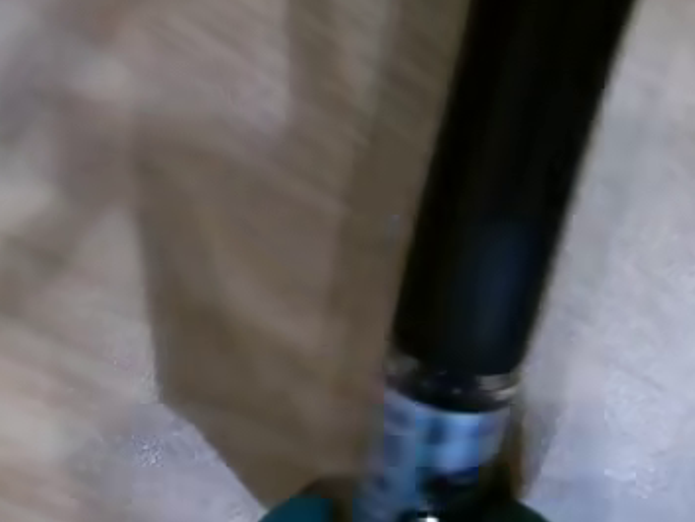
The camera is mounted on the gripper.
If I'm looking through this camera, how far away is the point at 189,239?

131 mm, roughly.

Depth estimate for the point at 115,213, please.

About 129 mm.

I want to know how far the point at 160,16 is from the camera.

Approximately 122 mm.

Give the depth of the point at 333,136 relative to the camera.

The point at 333,136 sits about 128 mm away.

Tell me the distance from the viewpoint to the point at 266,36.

124 mm.

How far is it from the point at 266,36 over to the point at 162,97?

Close to 21 mm.

